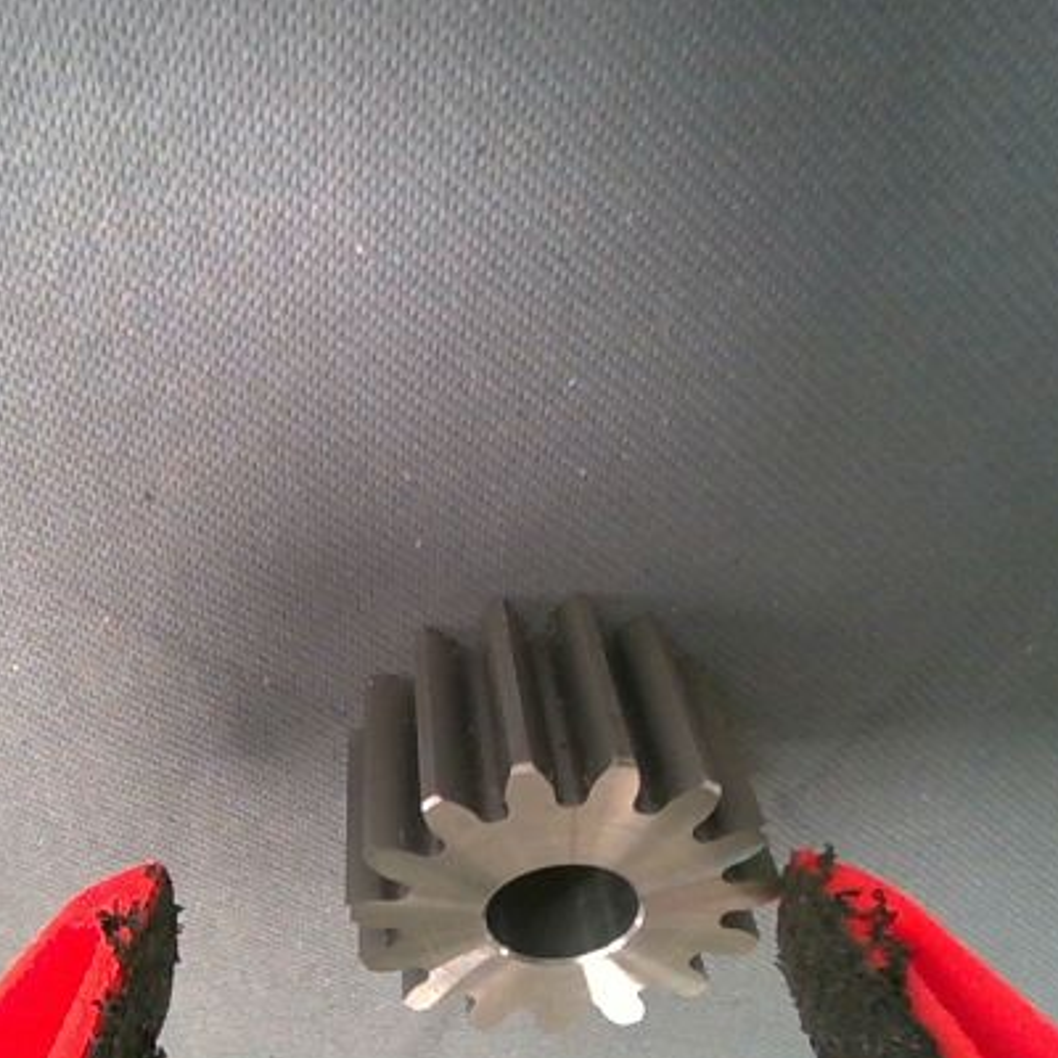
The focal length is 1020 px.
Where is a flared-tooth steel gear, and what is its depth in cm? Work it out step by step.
Position in the image: (554, 831)
Opposite edges: (350, 828), (751, 800)
Size in the image = sqrt((751 - 350)**2 + (828 - 800)**2) = 402 px
Physical size ~ 3.8 cm
Depth = focal length * physical size / size in the image = 1020 * 3.8 / 402 = 9.6 cm
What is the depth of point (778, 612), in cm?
10.7
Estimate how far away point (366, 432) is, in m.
0.09
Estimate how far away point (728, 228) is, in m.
0.08
